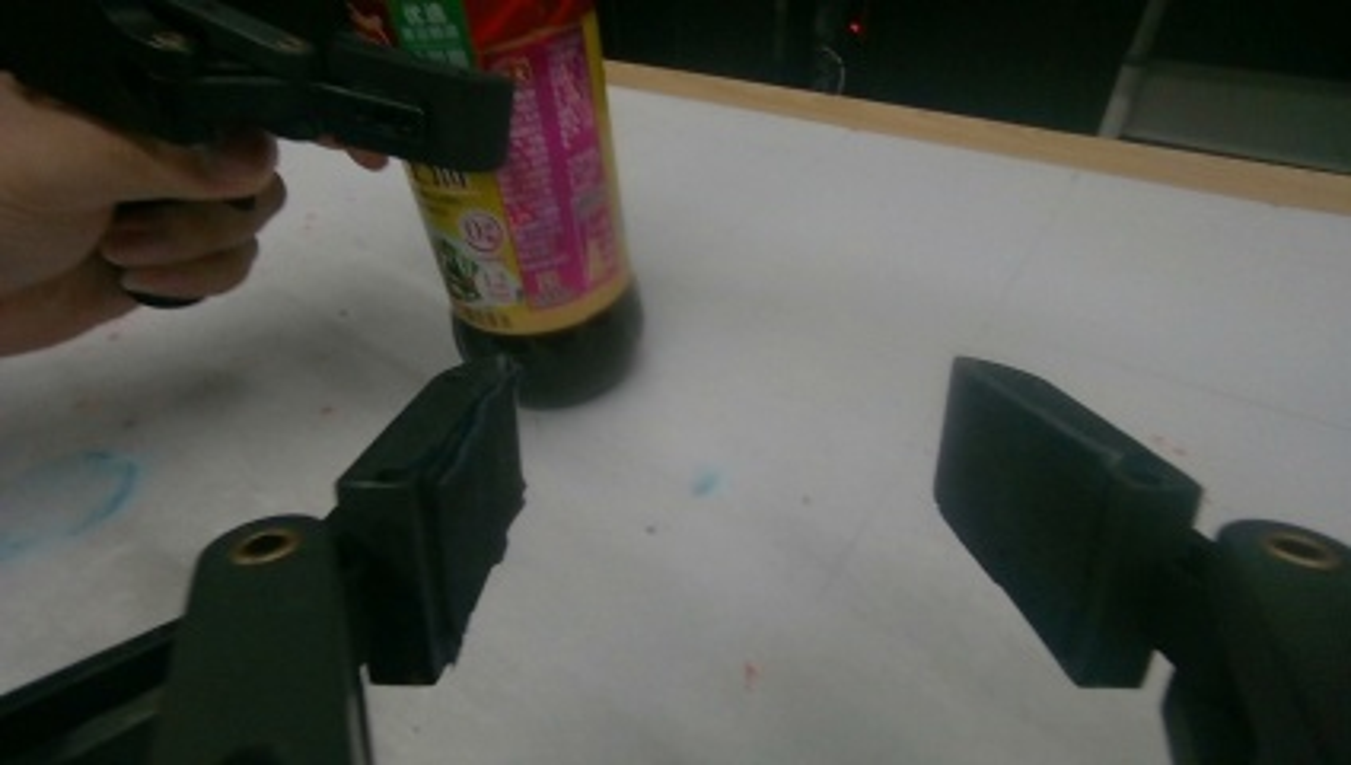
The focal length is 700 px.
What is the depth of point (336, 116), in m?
0.147
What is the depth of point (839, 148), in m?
0.385
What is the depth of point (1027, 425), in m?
0.083
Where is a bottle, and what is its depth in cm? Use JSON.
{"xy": [524, 221], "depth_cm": 19.0}
